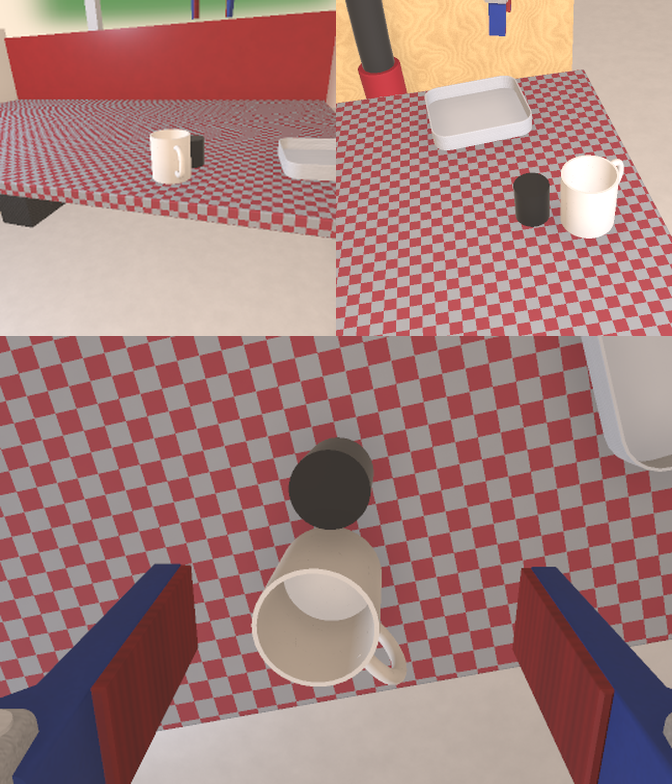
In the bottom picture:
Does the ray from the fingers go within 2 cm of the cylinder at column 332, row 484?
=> no
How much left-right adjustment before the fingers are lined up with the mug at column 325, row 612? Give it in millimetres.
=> From here, 27 mm to the left.
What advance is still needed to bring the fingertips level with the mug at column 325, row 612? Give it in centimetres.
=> Roughly 27.1 cm.
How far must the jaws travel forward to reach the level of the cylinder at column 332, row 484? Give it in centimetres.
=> 22.4 cm in the pointing direction.
